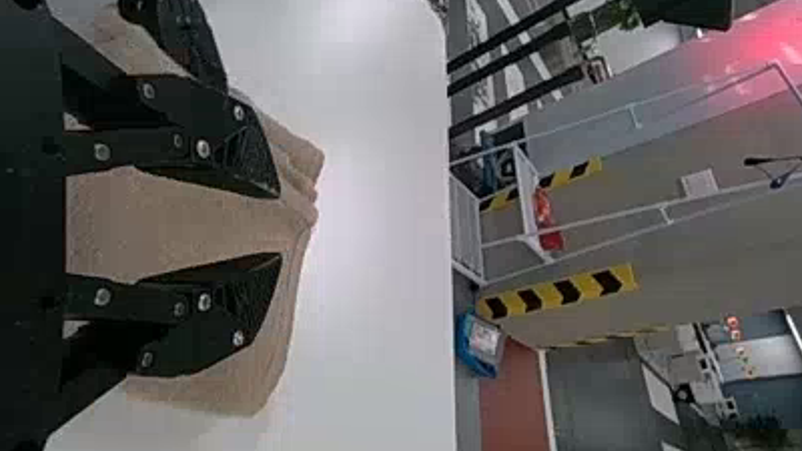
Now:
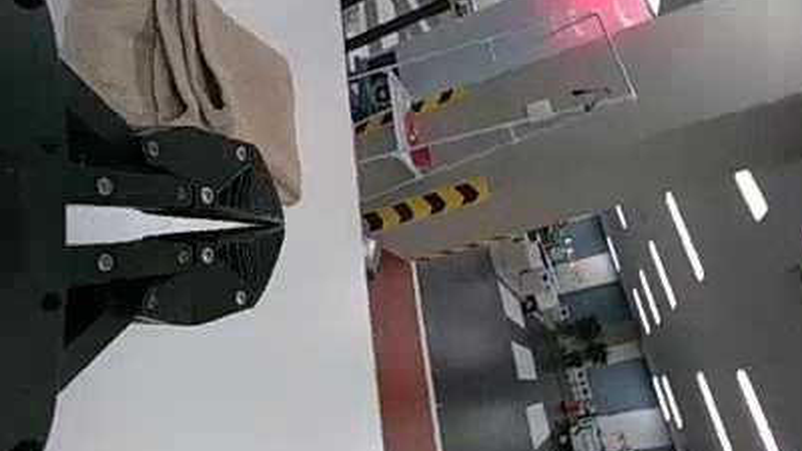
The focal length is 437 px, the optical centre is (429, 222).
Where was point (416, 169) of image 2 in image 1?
[545, 254]
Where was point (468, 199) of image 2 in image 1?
[608, 290]
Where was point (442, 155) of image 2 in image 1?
[576, 238]
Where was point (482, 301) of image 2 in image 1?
[623, 393]
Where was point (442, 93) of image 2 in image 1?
[574, 166]
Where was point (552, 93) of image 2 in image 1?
[716, 162]
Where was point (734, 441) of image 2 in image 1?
out of view
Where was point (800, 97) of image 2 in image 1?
out of view
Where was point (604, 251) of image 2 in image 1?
[783, 333]
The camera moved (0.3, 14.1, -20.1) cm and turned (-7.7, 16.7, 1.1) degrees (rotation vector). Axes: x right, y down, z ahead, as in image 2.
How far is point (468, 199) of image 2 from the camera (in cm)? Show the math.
In image 1: (608, 290)
Lens distortion: small
Without the rotation = (608, 290) rotated by (7.7, -16.7, -1.1) degrees = (471, 226)
Parallax in y = 226 − 199 = 27 px
Pixels from centre = 226 − 222 = 4 px
Depth = (focal length × move down − pixels from centre × move ahead) / parallax = (437 × 14.1 − 4 × (-20.1)) / 27 = (6161.7 − (-80.4)) / 27 = 6242.1 / 27 = 231.2 cm
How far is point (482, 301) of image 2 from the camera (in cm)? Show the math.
In image 1: (623, 393)
Lens distortion: small
Without the rotation = (623, 393) rotated by (7.7, -16.7, -1.1) degrees = (482, 316)
Parallax in y = 316 − 301 = 15 px
Pixels from centre = 316 − 222 = 94 px
Depth = (focal length × move down − pixels from centre × move ahead) / parallax = (437 × 14.1 − 94 × (-20.1)) / 15 = (6161.7 − (-1889.4)) / 15 = 8051.1 / 15 = 536.7 cm
